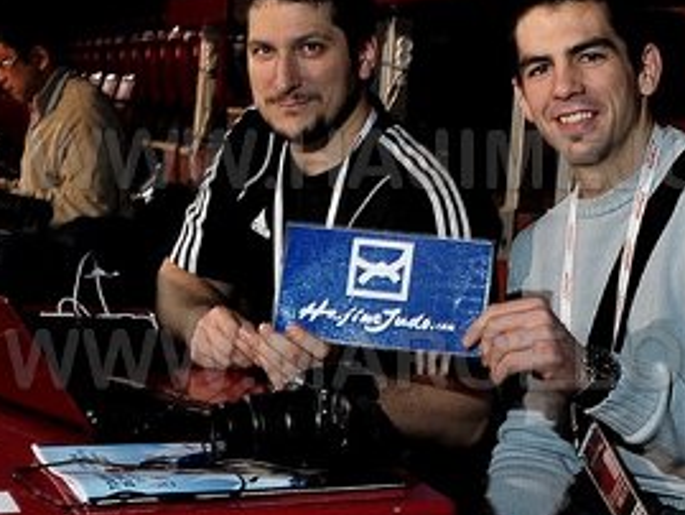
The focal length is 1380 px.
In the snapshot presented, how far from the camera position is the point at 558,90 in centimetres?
178

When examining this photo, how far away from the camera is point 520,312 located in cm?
132

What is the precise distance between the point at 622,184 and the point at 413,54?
119 inches

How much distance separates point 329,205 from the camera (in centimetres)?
203

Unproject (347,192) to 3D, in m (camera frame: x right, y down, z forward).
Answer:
(0.01, -0.09, 2.01)

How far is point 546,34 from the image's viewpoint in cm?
180

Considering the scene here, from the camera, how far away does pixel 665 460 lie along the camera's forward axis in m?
1.55

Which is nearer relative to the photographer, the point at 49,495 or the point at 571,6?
the point at 49,495

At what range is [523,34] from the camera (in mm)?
1844

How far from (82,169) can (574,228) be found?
2.91m

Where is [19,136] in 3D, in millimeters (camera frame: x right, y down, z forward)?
(-2023, -768, 9154)

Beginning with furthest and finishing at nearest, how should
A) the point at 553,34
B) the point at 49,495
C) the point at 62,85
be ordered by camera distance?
1. the point at 62,85
2. the point at 553,34
3. the point at 49,495

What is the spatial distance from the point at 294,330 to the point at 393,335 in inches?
5.3

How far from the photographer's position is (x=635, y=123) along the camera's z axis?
1.79 m

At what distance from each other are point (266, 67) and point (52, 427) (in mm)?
736

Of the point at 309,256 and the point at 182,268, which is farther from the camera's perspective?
the point at 182,268

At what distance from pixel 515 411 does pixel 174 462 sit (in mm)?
616

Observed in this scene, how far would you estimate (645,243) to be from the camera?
163 cm

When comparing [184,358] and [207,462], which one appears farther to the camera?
[184,358]

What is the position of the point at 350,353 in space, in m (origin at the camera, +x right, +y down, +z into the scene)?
(0.01, 0.11, 1.59)

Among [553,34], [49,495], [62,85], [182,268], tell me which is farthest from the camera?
[62,85]

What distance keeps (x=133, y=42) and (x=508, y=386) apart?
6754 mm

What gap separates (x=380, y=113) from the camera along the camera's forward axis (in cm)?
209
